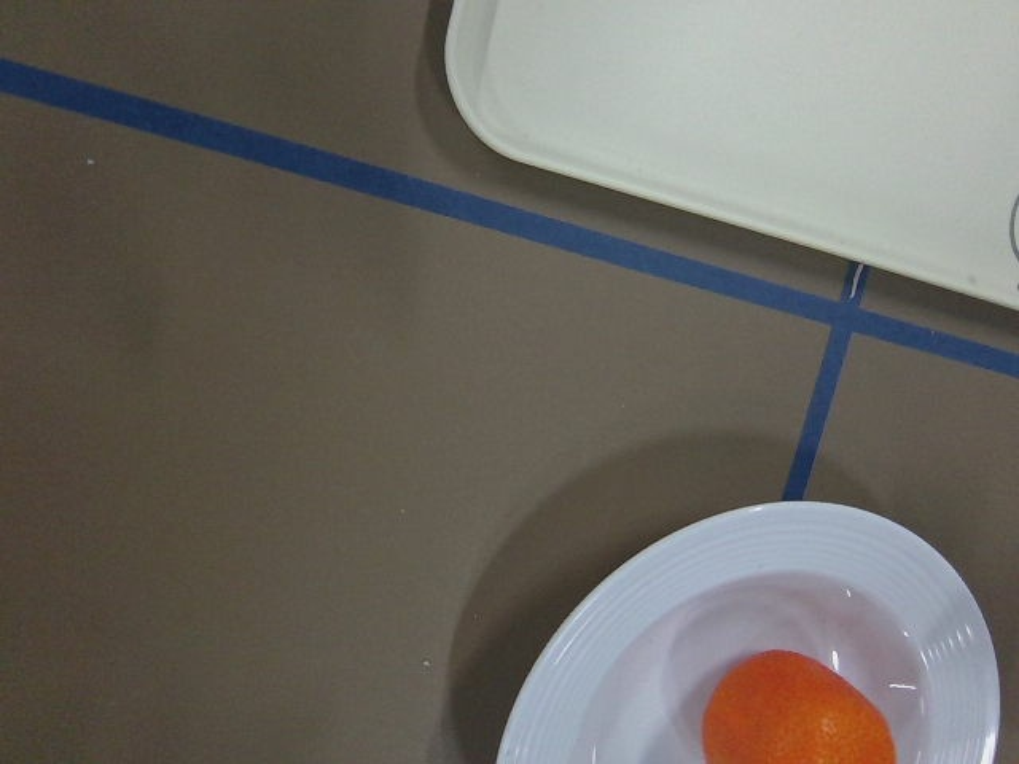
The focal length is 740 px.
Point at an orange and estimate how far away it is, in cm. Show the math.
Location: (780, 709)
Edge pixels: (707, 707), (874, 707)
Size in pixels = 874 - 707 = 167 px
Physical size ≈ 6.3 cm
Distance = focal length × physical size / size in pixels = 740 × 6.3 / 167 = 27.9 cm
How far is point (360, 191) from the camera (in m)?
0.260
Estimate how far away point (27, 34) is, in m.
0.232
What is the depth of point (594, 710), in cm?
28.3
